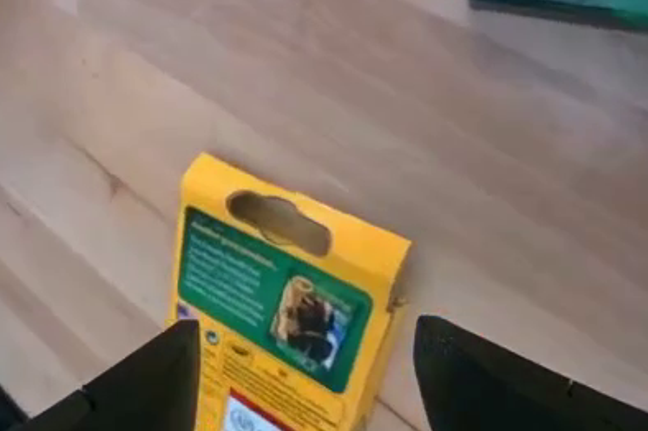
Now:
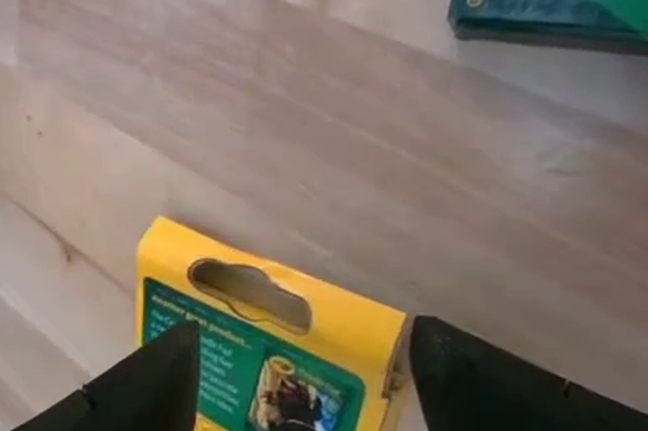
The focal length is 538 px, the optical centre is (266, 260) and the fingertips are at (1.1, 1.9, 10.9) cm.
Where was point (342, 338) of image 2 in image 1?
[356, 261]
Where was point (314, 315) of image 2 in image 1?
[334, 240]
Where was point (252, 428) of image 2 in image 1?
[273, 339]
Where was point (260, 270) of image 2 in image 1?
[289, 201]
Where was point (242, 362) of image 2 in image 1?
[268, 282]
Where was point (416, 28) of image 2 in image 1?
out of view
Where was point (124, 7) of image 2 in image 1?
out of view
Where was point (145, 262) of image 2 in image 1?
[188, 193]
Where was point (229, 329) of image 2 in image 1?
[258, 253]
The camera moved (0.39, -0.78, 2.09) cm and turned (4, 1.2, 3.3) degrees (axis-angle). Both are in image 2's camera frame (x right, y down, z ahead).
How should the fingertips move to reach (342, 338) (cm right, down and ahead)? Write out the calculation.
In image 1: (356, 261)
Lens distortion: small
Corrected for the turn = (356, 261) rotated by (-4, -1.2, -3.3) degrees = (346, 294)
Parallax in y = 294 - 338 = -44 px
Pixels from centre = 294 - 260 = 34 px
Depth = (focal length * move down - pixels from centre * move ahead) / parallax = (538 * (-0.78) - 34 * 2.09) / (-44) = (-419.64 - 71.06) / (-44) = -490.7 / (-44) = 11.2 cm
Right of the camera = (x - centre x) * depth / focal length = (342 - 266) * 11.2 / 538 = 1.6 cm
Down from the camera = (y - centre y) * depth / focal length = (338 - 260) * 11.2 / 538 = 1.6 cm
Offset = (right, down, depth) - fingertips = (1.6, 1.6, 11.2) - (1.1, 1.9, 10.9) = (0.5, -0.3, 0.3) cm
Is that point where the fingertips would close? yes
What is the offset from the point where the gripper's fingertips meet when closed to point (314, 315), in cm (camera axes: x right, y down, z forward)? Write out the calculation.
In image 1: (334, 240)
Lens distortion: small
Corrected for the turn = (334, 240) rotated by (-4, -1.2, -3.3) degrees = (322, 274)
Parallax in y = 274 - 315 = -41 px
Pixels from centre = 274 - 260 = 14 px
Depth = (focal length * move down - pixels from centre * move ahead) / parallax = (538 * (-0.78) - 14 * 2.09) / (-41) = (-419.64 - 29.26) / (-41) = -448.9 / (-41) = 10.9 cm
Right of the camera = (x - centre x) * depth / focal length = (314 - 266) * 10.9 / 538 = 1.0 cm
Down from the camera = (y - centre y) * depth / focal length = (315 - 260) * 10.9 / 538 = 1.1 cm
Offset = (right, down, depth) - fingertips = (1.0, 1.1, 10.9) - (1.1, 1.9, 10.9) = (-0.1, -0.8, 0.0) cm
Is that point where the fingertips would close? yes
